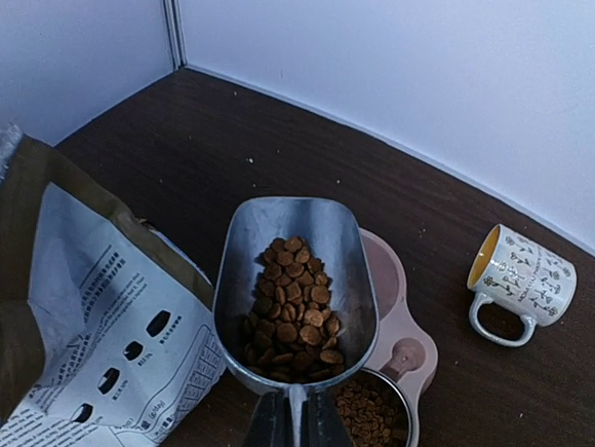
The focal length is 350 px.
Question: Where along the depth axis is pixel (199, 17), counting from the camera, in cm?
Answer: 65.9 centimeters

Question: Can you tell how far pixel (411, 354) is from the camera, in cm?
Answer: 30.5 centimeters

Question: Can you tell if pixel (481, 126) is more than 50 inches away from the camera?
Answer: no

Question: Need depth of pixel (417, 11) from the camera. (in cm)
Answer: 42.4 centimeters

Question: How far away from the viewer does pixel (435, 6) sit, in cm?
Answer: 40.3 centimeters

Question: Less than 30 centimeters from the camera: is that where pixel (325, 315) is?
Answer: yes

